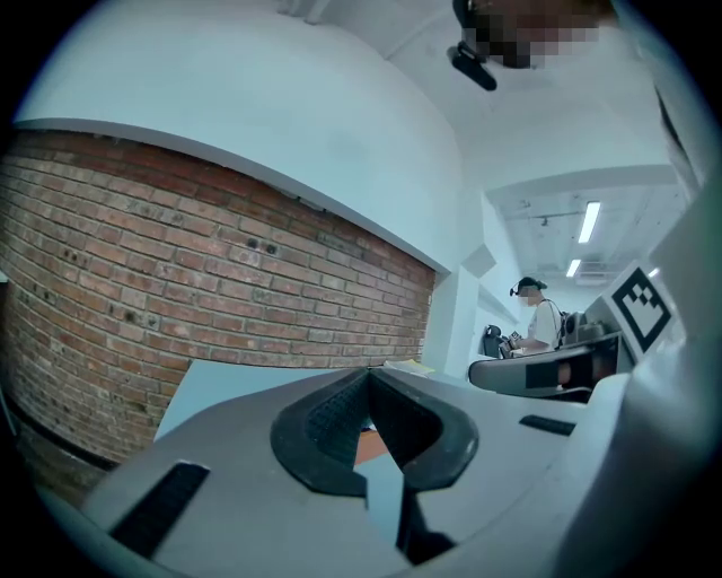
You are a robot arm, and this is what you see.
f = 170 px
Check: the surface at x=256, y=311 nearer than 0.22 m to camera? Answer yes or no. No.
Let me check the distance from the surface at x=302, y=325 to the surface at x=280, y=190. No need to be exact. Somewhere around 0.54 m.
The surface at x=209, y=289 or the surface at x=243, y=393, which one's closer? The surface at x=243, y=393, I think.
